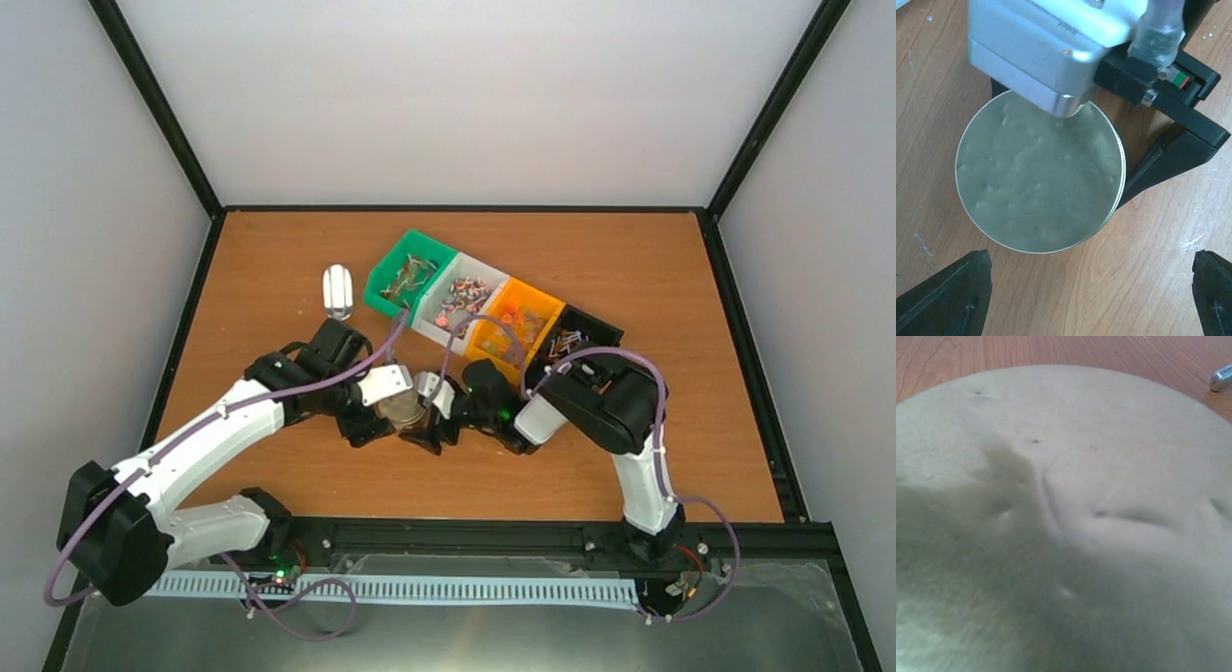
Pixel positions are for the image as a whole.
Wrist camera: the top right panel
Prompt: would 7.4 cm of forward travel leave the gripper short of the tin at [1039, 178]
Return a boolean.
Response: False

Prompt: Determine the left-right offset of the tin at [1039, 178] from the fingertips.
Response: Left 2.5 cm.

